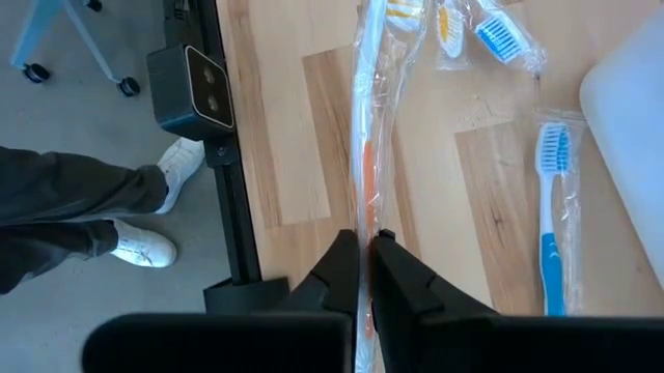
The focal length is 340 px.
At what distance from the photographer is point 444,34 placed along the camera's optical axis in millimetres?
211

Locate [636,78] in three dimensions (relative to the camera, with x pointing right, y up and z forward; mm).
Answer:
(160, 58, 175)

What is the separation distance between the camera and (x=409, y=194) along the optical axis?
8.45 inches

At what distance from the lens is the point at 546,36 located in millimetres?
207

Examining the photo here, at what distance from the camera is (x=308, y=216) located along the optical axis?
0.224m

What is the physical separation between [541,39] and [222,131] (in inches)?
8.16

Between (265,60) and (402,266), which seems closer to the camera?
(402,266)

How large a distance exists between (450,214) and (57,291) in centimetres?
147.2

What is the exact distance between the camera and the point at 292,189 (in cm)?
22.6

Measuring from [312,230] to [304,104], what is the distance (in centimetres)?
8.5

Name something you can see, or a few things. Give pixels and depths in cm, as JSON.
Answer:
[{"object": "blue-handled toothbrush", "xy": [548, 233], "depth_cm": 19.7}]

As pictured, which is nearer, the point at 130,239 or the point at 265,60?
the point at 265,60

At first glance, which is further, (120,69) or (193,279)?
(120,69)

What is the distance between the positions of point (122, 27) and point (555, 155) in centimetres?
145.4

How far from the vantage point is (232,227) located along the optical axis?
229 mm

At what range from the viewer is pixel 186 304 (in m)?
1.104

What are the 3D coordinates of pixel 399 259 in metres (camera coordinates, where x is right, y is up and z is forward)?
(0.017, -0.017, 0.083)

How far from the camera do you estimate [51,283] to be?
118.9cm
